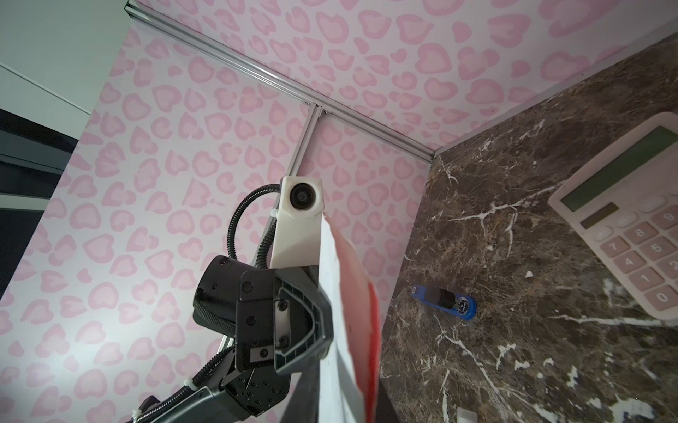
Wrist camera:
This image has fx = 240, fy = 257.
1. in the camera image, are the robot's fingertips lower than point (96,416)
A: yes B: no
B
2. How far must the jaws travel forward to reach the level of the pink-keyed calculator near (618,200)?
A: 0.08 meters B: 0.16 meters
B
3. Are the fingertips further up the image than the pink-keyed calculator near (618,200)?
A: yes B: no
B
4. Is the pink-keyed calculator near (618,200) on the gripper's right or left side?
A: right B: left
A
